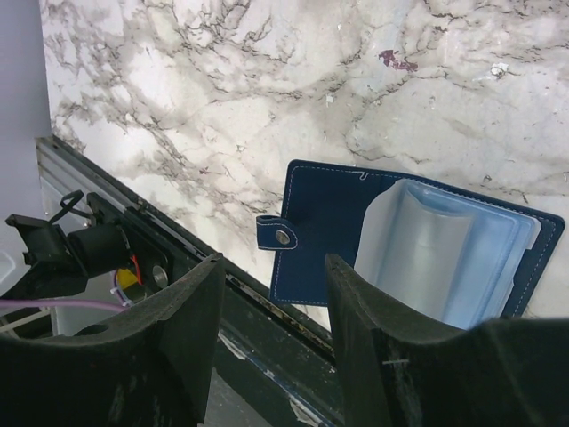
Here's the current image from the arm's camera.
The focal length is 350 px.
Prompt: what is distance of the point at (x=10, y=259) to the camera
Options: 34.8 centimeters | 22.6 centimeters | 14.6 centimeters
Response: 34.8 centimeters

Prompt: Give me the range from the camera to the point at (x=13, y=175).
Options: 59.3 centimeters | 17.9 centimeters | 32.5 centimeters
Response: 59.3 centimeters

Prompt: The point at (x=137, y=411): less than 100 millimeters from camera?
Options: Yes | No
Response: Yes

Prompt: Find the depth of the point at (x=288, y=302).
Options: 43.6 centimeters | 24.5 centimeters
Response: 24.5 centimeters

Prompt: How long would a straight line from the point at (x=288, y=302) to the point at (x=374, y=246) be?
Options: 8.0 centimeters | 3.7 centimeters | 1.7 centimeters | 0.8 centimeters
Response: 8.0 centimeters

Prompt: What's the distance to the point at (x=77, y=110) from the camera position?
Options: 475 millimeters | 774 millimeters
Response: 475 millimeters

